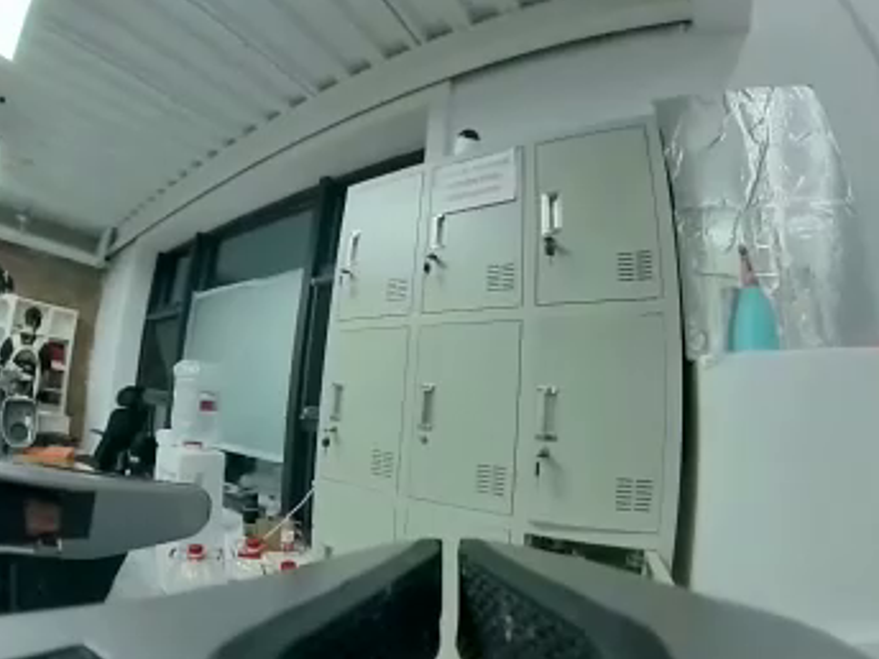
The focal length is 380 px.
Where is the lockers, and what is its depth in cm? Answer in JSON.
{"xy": [507, 379], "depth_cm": 77.5}
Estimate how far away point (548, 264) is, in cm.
77.4
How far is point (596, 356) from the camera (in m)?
0.700
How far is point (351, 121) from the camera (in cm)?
176.6
